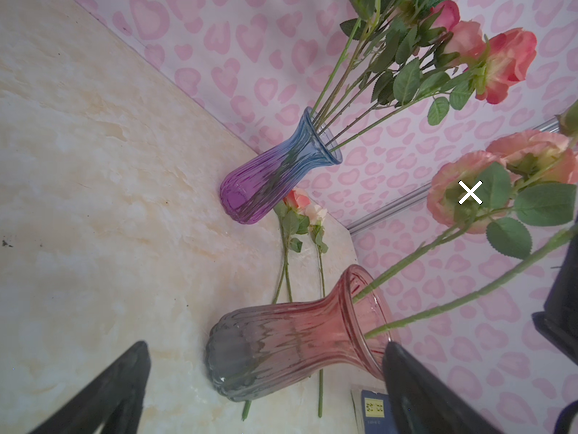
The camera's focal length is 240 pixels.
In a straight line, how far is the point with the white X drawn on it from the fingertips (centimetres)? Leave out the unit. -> 27.0
